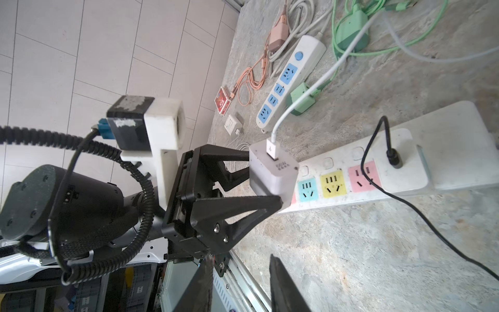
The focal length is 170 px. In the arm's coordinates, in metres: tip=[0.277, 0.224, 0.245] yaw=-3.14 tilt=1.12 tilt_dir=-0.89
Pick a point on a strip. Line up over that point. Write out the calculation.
Strip: pixel (411, 166)
Spot straight below the gripper: (384, 244)
Offset right in the picture ≈ 0.058 m
Offset up in the picture ≈ 0.068 m
Picture right, in the arm's axes = (cos(yaw), sin(yaw)) = (cos(-3.14), sin(-3.14)) = (-1.000, -0.002)
Picture up, in the arm's axes = (-sin(yaw), cos(yaw)) = (0.002, -1.000)
Move = offset right * picture right + offset up * picture up = 0.058 * (-1.000, -0.002) + 0.068 * (0.002, -1.000) = (-0.058, -0.068) m
Goal = tip + move = (0.277, 0.224) + (-0.058, -0.068) = (0.219, 0.156) m
Distance to move = sqrt((-0.058)^2 + (-0.068)^2) = 0.089 m
Already lined up (within 0.02 m)? 0.089 >= 0.02, so no
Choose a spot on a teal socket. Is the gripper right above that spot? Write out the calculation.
Teal socket: pixel (307, 189)
Spot straight below the gripper: (384, 244)
Offset right in the picture ≈ -0.084 m
Offset up in the picture ≈ 0.076 m
Picture right, in the arm's axes = (cos(yaw), sin(yaw)) = (cos(-3.14), sin(-3.14)) = (-1.000, -0.002)
Picture up, in the arm's axes = (-sin(yaw), cos(yaw)) = (0.002, -1.000)
Move = offset right * picture right + offset up * picture up = -0.084 * (-1.000, -0.002) + 0.076 * (0.002, -1.000) = (0.084, -0.076) m
Goal = tip + move = (0.277, 0.224) + (0.084, -0.076) = (0.361, 0.148) m
Distance to move = sqrt(0.084^2 + (-0.076)^2) = 0.113 m
Lined up (within 0.02 m)? 0.113 >= 0.02, so no
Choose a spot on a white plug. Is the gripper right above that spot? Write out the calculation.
White plug: pixel (272, 175)
Spot straight below the gripper: (384, 244)
Offset right in the picture ≈ -0.020 m
Offset up in the picture ≈ 0.059 m
Picture right, in the arm's axes = (cos(yaw), sin(yaw)) = (cos(-3.14), sin(-3.14)) = (-1.000, -0.002)
Picture up, in the arm's axes = (-sin(yaw), cos(yaw)) = (0.002, -1.000)
Move = offset right * picture right + offset up * picture up = -0.020 * (-1.000, -0.002) + 0.059 * (0.002, -1.000) = (0.020, -0.059) m
Goal = tip + move = (0.277, 0.224) + (0.020, -0.059) = (0.297, 0.165) m
Distance to move = sqrt(0.020^2 + (-0.059)^2) = 0.062 m
Lined up (within 0.02 m)? 0.062 >= 0.02, so no
